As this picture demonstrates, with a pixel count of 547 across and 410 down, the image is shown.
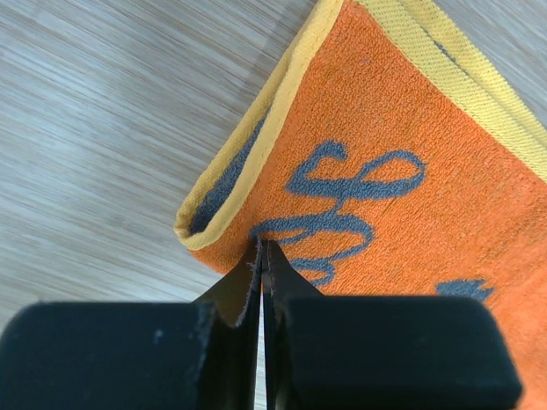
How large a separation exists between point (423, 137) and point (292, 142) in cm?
5.6

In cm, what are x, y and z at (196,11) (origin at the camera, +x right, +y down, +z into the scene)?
(-2.6, -6.6, 11.7)

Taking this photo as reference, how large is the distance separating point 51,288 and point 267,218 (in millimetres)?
99

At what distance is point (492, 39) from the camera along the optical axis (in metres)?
0.133

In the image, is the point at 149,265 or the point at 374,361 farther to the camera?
the point at 149,265

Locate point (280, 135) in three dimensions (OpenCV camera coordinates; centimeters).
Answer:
(0.2, -2.7, 13.2)

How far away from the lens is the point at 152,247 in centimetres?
14.7

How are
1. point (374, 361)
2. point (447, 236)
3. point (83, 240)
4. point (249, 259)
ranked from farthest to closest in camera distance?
point (447, 236)
point (83, 240)
point (249, 259)
point (374, 361)

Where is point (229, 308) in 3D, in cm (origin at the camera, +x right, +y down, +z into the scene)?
(-1.0, 2.3, 7.8)

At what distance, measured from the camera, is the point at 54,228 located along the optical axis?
0.455ft

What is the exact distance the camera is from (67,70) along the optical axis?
0.389 feet

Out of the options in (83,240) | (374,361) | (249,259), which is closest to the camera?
(374,361)

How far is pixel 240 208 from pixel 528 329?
0.181 metres

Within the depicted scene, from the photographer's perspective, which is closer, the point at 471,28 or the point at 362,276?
the point at 471,28

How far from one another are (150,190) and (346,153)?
8.0cm

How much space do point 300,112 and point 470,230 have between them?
103 millimetres

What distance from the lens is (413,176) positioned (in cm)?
14.9

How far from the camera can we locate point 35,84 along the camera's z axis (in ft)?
0.390

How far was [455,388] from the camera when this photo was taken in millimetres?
29

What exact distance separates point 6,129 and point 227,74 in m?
0.082

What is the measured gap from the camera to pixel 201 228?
141mm

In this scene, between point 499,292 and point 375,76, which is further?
point 499,292

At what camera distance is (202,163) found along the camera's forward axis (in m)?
0.136
